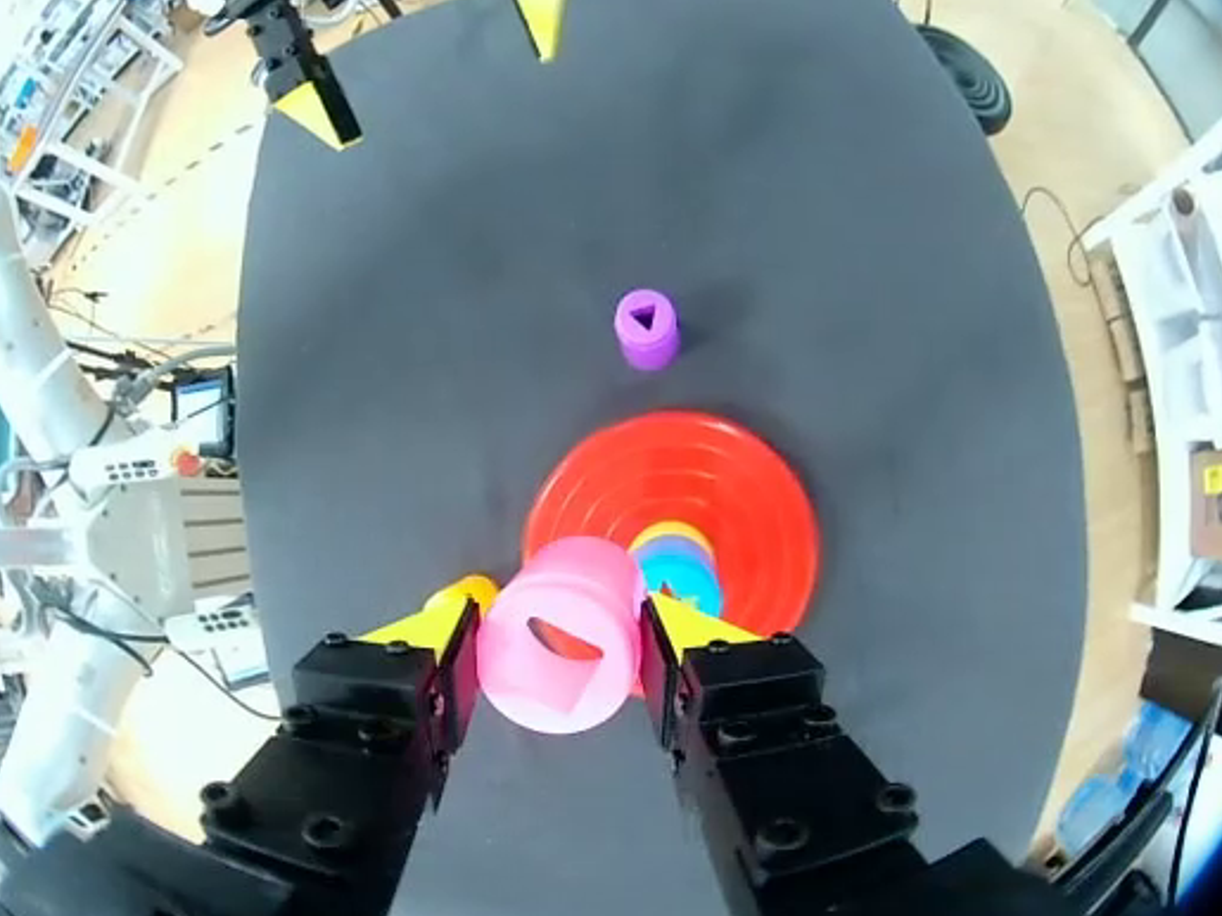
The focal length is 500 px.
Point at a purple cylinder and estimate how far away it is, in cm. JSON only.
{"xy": [644, 316], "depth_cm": 26.4}
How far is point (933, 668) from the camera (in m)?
0.24
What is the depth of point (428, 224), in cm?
34.7
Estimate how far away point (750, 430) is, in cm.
28.6
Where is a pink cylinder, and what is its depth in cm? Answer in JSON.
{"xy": [549, 684], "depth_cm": 8.7}
